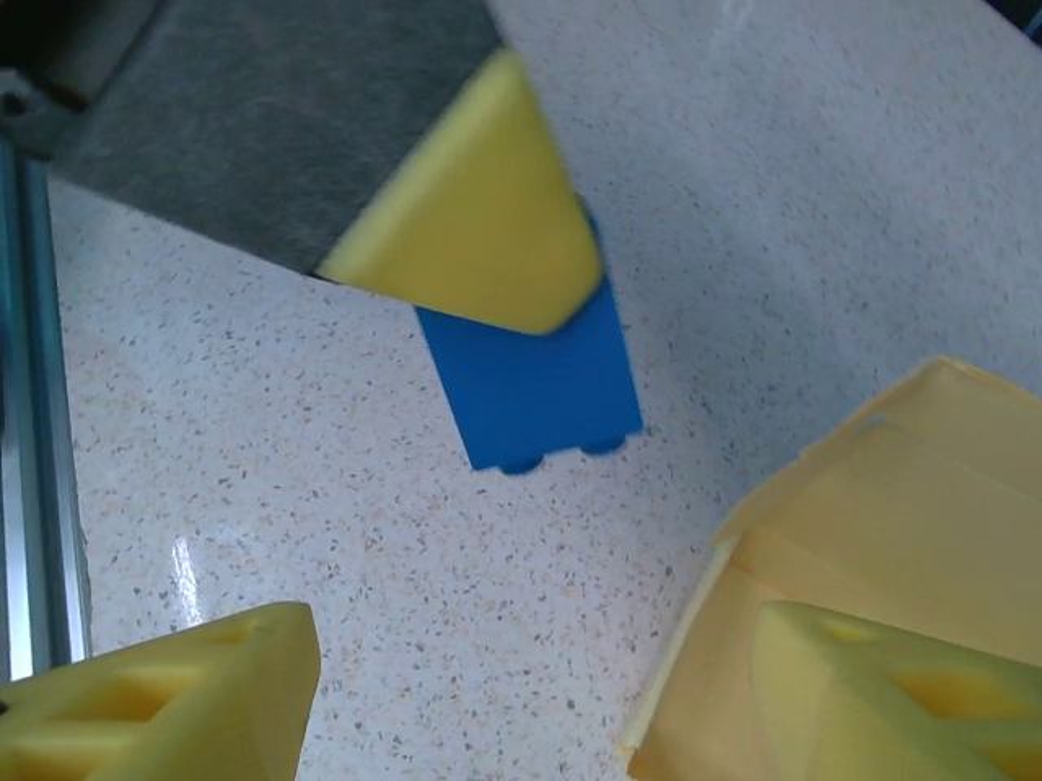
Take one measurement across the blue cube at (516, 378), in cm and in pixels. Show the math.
True size ≈ 3.1 cm
Endpoints: (446, 396), (628, 352)
Size in pixels = √((628 − 446)² + (396 − 352)²) = 187 px
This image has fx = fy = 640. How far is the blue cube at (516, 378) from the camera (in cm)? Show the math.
Distance = focal length × true size ÷ size in pixels = 640 × 3.1 ÷ 187 = 10.6 cm
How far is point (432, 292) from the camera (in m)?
0.084
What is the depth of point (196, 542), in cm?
30.2
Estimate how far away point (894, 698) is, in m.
0.064
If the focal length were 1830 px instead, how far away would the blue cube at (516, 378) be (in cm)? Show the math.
Distance = focal length × true size ÷ size in pixels = 1830 × 3.1 ÷ 187 = 30.3 cm
